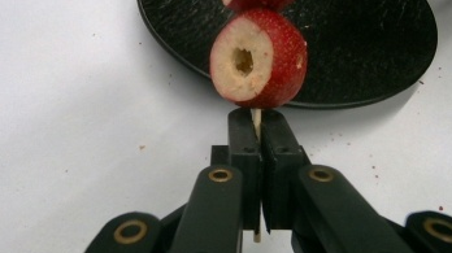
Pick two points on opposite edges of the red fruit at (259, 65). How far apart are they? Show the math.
Real size ≈ 2.9 cm
Opposite edges: (259, 9), (259, 107)
Size in pixels = 107 − 9 = 98 px
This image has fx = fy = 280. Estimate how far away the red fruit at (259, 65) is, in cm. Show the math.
Depth = focal length × real size / size in pixels = 280 × 2.9 / 98 = 8.3 cm
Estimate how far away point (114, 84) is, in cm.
16.7
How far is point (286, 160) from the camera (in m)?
0.074
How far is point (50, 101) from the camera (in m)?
0.157
